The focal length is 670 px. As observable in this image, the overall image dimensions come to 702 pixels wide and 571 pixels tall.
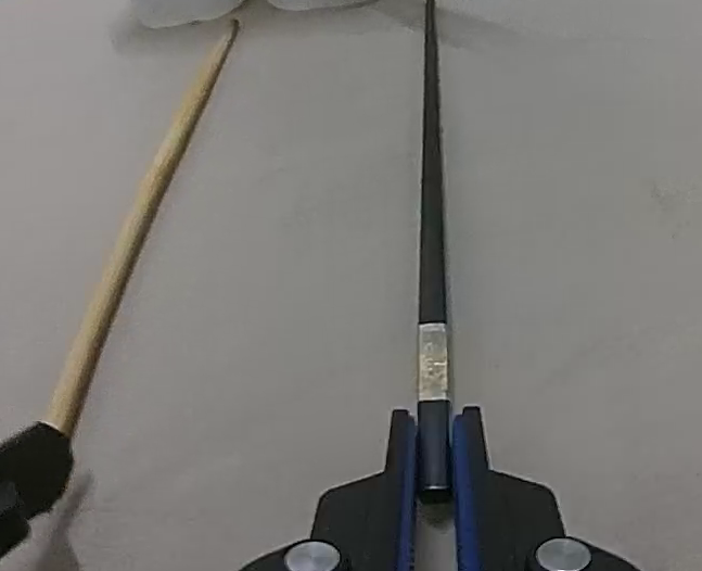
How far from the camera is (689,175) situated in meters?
0.17

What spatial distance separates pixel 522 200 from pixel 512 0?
0.437ft

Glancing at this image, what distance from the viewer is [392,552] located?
0.08 metres

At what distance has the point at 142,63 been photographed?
0.29 meters

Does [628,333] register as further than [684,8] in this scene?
No

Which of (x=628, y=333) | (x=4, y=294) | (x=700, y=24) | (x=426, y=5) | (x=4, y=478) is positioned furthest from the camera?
(x=426, y=5)

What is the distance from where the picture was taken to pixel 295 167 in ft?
0.69

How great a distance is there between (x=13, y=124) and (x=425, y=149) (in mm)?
212

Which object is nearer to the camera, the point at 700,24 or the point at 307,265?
the point at 307,265

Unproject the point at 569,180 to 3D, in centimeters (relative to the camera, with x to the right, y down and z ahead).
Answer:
(6.2, -3.0, 18.1)

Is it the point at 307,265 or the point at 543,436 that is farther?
the point at 307,265

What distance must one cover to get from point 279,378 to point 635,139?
0.13 m

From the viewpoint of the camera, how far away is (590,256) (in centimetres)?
16.0

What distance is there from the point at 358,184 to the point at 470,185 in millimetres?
34

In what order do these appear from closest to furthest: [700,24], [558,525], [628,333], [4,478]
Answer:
[558,525], [4,478], [628,333], [700,24]

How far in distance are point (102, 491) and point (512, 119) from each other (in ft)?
0.53

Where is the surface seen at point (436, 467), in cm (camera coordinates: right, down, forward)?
(1.5, 3.4, 12.1)

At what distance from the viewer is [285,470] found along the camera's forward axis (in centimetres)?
13.9

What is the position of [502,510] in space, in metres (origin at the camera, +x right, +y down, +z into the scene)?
(0.021, 0.032, 0.090)

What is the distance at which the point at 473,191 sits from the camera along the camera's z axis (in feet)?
0.61

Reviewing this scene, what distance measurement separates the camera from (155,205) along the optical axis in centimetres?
21.3

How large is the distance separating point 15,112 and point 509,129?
241mm

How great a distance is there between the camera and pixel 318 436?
0.14 meters
